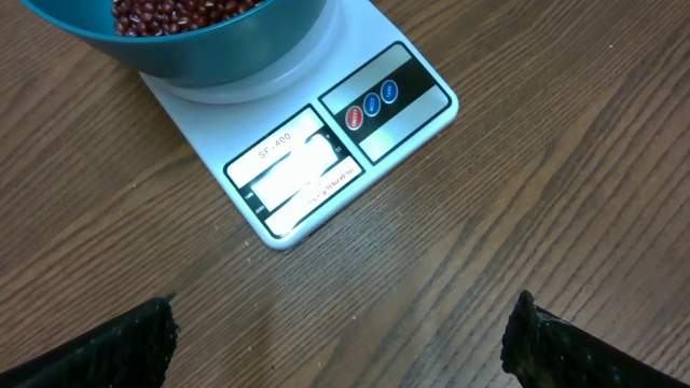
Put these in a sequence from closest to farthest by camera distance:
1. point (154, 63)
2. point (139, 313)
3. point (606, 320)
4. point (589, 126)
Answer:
point (139, 313), point (154, 63), point (606, 320), point (589, 126)

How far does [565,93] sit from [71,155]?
0.341 meters

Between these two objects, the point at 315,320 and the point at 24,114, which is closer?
the point at 315,320

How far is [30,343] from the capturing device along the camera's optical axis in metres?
0.207

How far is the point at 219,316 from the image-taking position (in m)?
0.208

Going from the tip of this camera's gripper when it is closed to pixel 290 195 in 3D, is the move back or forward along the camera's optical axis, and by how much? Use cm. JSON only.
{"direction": "forward", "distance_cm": 11.3}

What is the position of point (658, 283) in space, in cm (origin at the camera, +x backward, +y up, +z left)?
(-20.6, -5.3, -18.5)

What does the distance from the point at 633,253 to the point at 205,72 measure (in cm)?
26.7

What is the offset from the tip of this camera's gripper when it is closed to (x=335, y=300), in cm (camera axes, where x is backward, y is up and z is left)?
(-11.3, -2.9, 0.5)

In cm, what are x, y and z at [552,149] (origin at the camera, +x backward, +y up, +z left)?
(-22.9, 3.0, -13.6)

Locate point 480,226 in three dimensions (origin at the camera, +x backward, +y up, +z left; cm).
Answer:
(-21.7, -2.0, -8.3)

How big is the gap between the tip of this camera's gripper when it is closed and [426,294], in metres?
0.125

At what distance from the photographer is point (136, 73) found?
9.91 inches

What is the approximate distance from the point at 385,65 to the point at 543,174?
124 millimetres

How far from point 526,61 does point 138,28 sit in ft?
0.825

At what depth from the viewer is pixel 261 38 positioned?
0.532 ft

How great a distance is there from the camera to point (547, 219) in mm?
217

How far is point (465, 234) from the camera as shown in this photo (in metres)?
0.216

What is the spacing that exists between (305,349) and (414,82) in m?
0.176

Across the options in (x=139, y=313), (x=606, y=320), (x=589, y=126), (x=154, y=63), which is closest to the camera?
(x=139, y=313)

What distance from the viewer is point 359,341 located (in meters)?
0.202

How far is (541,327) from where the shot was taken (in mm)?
81

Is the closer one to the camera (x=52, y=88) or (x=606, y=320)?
(x=606, y=320)

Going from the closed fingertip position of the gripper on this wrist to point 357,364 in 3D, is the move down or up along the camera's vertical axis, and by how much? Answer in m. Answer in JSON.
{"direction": "down", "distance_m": 0.063}

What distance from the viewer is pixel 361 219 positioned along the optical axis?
22.0 cm

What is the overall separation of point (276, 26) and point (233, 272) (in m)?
0.141
